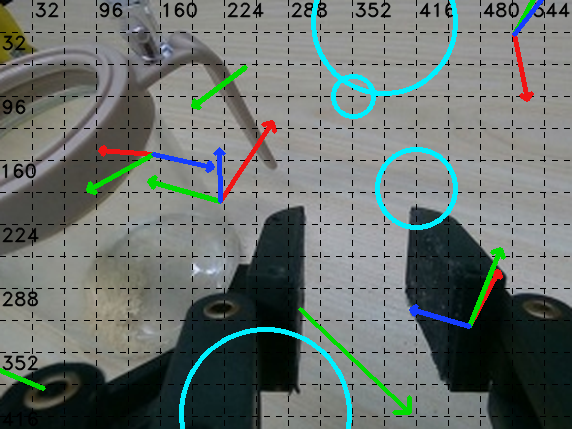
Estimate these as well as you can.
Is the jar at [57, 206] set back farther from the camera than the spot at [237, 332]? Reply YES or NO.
YES
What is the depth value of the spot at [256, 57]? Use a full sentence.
The z-distance from the camera to the spot at [256, 57] is 30.5 centimetres.
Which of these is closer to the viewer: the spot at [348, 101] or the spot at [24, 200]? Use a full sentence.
Looking at the spot at [348, 101] and the spot at [24, 200], what sits nearer the lens is the spot at [24, 200].
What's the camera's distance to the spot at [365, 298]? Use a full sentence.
The image puts the spot at [365, 298] at a depth of 16.4 centimetres.
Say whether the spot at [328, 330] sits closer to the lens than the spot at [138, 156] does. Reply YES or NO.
NO
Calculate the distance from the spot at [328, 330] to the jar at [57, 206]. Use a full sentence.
The spot at [328, 330] and the jar at [57, 206] are 10.0 centimetres apart.
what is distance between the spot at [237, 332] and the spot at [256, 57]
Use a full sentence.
A string stretched from the spot at [237, 332] to the spot at [256, 57] would measure 27.3 centimetres.
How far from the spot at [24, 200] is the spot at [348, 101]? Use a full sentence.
As the crow flies, the spot at [348, 101] to the spot at [24, 200] is 18.0 centimetres.
